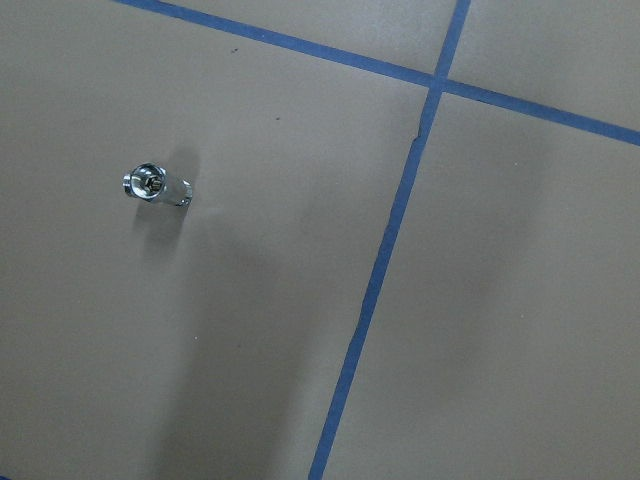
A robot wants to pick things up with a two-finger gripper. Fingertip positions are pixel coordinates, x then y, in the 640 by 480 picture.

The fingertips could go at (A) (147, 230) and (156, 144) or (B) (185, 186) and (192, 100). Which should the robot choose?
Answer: A

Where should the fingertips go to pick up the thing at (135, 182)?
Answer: [[153, 218], [176, 158]]

